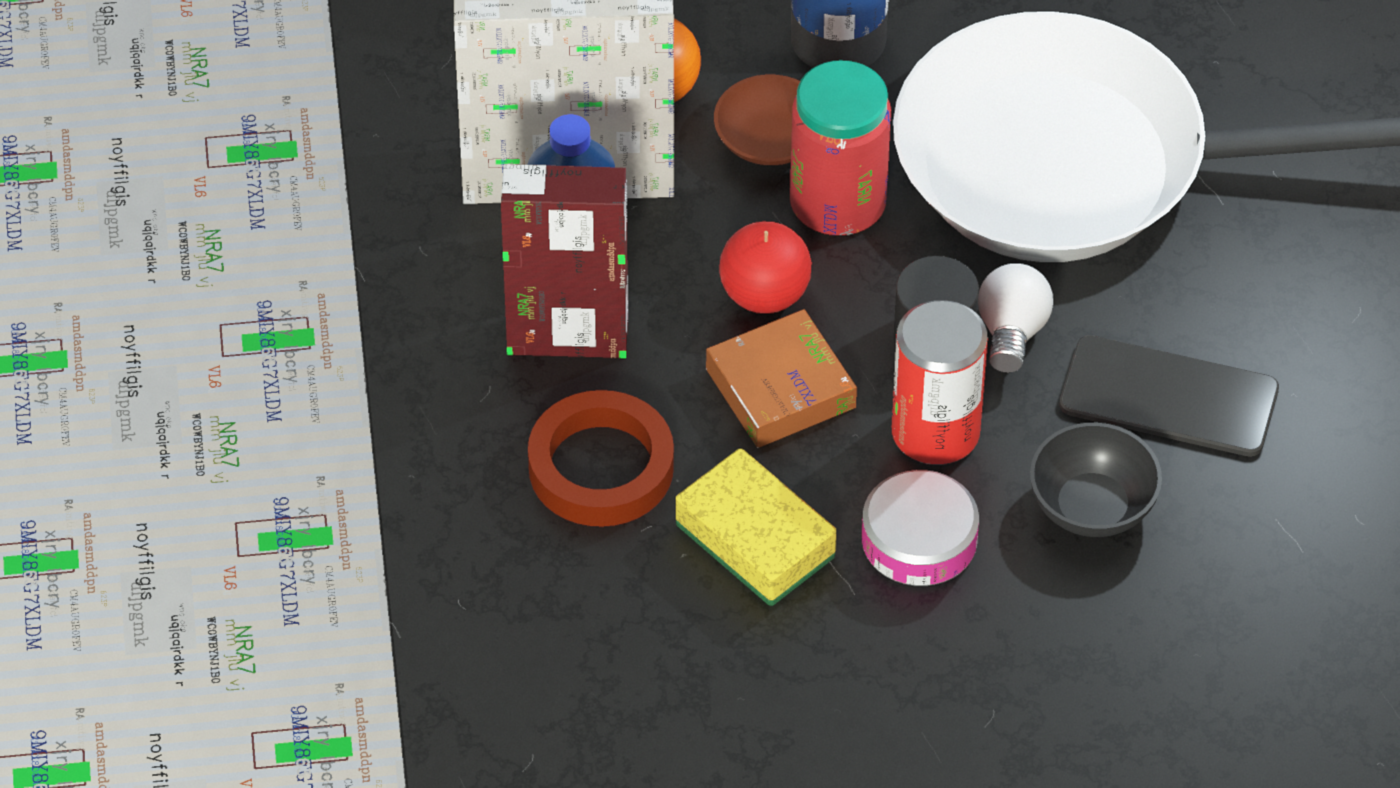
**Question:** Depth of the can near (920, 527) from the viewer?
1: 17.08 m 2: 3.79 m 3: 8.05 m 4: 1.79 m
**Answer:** 2

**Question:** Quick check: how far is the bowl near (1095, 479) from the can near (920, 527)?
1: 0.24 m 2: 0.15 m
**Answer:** 2

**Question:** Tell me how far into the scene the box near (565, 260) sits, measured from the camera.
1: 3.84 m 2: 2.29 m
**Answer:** 1

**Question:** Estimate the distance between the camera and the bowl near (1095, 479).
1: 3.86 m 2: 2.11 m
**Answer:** 1

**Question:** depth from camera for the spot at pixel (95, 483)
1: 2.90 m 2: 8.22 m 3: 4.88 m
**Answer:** 3

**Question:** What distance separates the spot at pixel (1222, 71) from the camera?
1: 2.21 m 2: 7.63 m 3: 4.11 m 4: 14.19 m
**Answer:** 3

